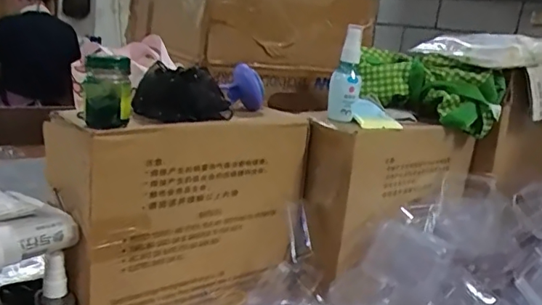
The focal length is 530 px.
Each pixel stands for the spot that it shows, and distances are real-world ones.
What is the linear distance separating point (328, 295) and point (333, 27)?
18.95 inches

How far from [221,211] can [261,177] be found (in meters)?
0.065

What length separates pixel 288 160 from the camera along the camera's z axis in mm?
653

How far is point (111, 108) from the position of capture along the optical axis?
50.0cm

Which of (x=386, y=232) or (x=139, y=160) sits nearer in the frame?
(x=139, y=160)

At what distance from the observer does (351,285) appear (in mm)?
659

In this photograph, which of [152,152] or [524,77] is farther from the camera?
[524,77]

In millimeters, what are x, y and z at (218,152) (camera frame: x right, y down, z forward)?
(-59, 0, 586)

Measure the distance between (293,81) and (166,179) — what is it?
0.391 m

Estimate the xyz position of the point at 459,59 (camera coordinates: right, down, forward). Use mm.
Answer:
(274, -135, 766)

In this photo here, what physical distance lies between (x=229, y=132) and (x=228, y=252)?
0.476ft

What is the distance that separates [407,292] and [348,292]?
0.074m

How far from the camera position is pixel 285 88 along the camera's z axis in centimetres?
87.6

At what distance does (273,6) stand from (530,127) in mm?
450

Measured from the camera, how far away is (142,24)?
3.736ft

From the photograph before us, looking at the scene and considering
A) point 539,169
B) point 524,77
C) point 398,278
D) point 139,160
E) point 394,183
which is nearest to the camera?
point 139,160

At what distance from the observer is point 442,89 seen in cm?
73.8

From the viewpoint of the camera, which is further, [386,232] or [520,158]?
[520,158]

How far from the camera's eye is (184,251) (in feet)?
1.932

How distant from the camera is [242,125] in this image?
2.004 feet

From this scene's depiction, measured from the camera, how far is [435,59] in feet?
2.591

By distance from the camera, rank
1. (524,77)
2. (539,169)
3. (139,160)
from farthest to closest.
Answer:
(539,169) → (524,77) → (139,160)

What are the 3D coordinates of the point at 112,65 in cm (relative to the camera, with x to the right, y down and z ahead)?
(-14.9, -8.1, 49.3)
